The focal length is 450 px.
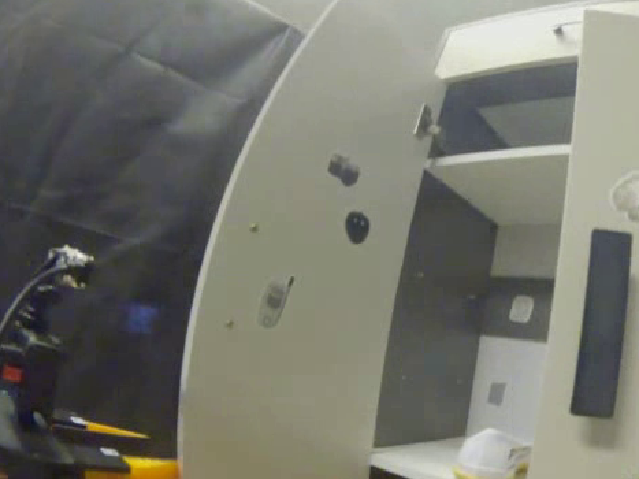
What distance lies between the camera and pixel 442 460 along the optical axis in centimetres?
46.7

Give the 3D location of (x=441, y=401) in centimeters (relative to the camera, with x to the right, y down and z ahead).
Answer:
(17.3, 27.8, 60.1)

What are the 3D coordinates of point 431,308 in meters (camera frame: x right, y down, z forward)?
(0.158, 0.111, 0.598)

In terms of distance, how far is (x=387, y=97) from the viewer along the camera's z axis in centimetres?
52.5

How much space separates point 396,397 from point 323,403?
14.8 centimetres

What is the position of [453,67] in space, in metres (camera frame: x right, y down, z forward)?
(0.177, -0.306, 0.615)

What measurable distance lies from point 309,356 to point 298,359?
0.01 metres

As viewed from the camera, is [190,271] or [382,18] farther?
[190,271]

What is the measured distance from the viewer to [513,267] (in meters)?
0.69

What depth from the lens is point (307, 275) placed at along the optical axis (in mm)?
440

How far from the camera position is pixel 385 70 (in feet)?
1.71

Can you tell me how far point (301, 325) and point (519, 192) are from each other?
14.89 inches

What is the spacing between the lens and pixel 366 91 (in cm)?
50.1

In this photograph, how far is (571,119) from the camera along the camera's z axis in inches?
23.57

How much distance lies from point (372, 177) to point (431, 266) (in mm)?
182

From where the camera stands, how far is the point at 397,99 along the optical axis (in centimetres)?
53.9

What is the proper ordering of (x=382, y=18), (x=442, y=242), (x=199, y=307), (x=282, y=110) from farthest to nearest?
(x=442, y=242) > (x=382, y=18) > (x=282, y=110) > (x=199, y=307)

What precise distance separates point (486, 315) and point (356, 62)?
503mm

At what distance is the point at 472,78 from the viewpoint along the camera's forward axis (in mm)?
591

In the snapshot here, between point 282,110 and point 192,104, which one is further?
point 192,104

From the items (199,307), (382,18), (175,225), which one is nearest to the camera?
(199,307)

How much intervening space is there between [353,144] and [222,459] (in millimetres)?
382

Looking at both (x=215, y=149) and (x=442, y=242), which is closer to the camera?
(x=442, y=242)
